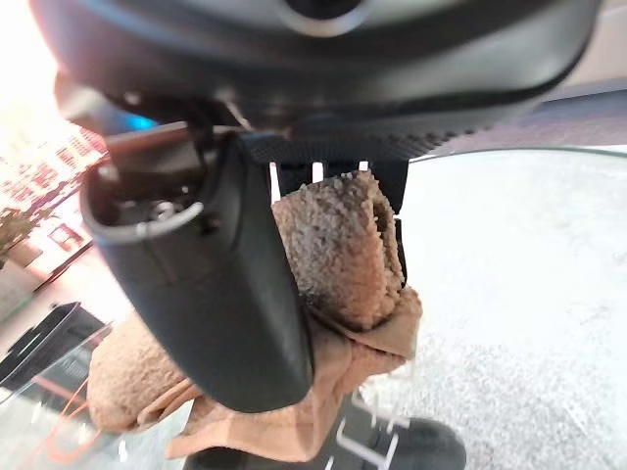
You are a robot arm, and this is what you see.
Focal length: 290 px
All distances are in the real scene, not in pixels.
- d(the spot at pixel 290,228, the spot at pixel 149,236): 56 millimetres.
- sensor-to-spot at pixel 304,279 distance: 101 millimetres.
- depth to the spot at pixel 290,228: 102 millimetres.
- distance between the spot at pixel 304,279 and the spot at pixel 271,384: 34 millimetres.
